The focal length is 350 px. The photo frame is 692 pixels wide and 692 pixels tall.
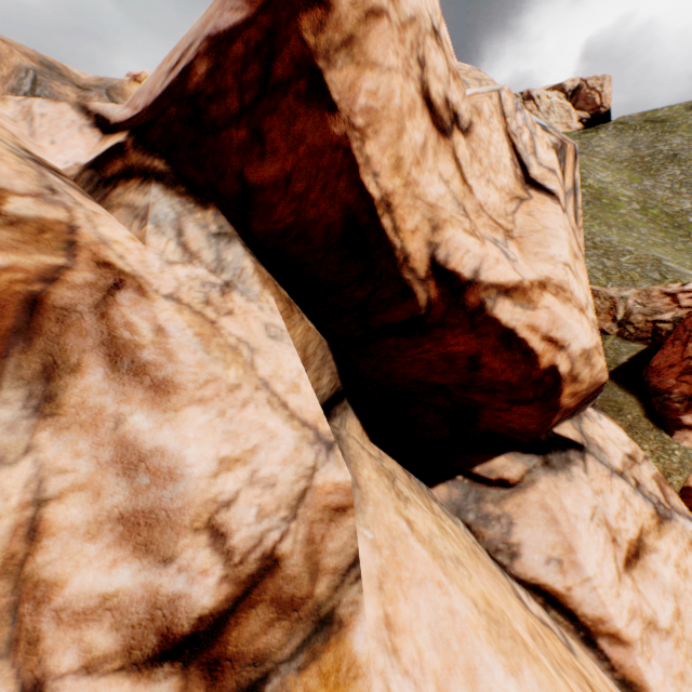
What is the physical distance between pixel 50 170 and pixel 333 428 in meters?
5.25

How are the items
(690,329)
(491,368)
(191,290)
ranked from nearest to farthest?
1. (191,290)
2. (491,368)
3. (690,329)

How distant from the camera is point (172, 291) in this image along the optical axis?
4008mm

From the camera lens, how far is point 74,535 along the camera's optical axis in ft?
9.28

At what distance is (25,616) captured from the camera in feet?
8.66

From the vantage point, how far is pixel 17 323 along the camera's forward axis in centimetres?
282

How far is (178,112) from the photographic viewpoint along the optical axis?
4508 mm

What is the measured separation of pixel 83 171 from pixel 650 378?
20.8 metres

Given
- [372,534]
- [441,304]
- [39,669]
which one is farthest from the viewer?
[441,304]

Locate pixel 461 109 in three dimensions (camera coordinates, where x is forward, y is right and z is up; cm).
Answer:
(630, 210, 430)

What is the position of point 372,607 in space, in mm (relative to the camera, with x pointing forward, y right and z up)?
(3852, 295, -2907)

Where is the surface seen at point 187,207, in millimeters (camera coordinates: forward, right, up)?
(4551, -2083, 1827)

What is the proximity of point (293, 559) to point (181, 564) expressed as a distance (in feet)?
3.28

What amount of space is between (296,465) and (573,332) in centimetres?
523

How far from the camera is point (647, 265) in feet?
78.6

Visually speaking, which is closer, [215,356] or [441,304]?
[215,356]

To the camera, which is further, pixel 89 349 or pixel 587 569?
pixel 587 569

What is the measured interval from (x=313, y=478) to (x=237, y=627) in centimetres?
139

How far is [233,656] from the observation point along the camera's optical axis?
3006 mm

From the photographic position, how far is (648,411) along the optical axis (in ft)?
47.3

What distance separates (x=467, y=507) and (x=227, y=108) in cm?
776

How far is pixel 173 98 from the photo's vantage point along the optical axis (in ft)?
14.7

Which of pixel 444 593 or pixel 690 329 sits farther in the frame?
pixel 690 329
